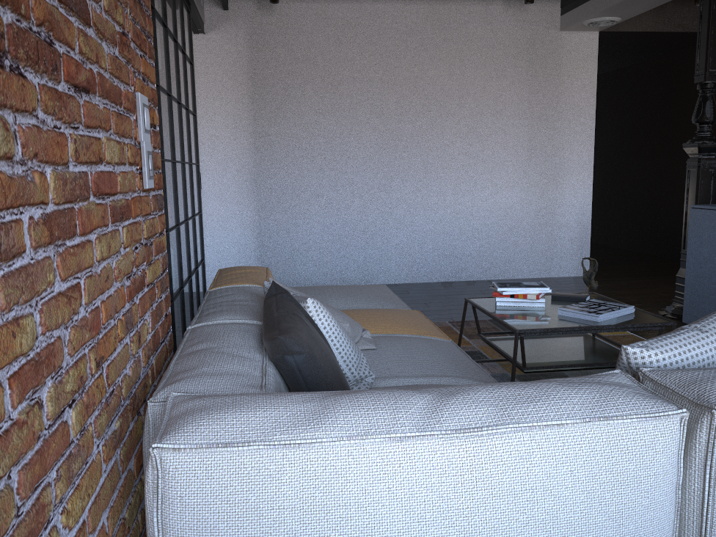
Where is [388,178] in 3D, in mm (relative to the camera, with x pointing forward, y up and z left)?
(6331, 872, -295)

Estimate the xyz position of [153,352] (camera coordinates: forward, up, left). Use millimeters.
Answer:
(1850, -240, 584)

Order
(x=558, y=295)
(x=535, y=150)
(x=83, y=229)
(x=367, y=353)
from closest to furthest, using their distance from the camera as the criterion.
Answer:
1. (x=83, y=229)
2. (x=367, y=353)
3. (x=558, y=295)
4. (x=535, y=150)

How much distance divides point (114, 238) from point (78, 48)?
0.40 m

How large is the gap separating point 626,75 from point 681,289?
482cm

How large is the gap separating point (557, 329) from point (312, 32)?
165 inches

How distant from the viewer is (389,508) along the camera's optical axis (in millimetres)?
1168

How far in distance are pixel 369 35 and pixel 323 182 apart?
1426mm

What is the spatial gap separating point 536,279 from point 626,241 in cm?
294

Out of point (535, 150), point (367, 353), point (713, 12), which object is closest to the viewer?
point (367, 353)

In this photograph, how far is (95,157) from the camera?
1301 millimetres

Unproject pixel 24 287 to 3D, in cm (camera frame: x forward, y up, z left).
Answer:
(90, -3, 46)

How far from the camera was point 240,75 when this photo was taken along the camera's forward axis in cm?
601

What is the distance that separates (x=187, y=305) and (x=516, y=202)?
369cm

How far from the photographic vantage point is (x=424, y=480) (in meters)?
1.18

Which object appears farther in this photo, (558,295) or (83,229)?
(558,295)

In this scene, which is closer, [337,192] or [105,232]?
[105,232]

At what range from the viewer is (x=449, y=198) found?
6440 millimetres

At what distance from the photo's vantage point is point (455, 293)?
590 centimetres

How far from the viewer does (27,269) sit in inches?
36.0

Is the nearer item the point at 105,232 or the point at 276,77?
the point at 105,232

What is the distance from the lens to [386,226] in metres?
6.39

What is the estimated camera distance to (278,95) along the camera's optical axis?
6.08 m
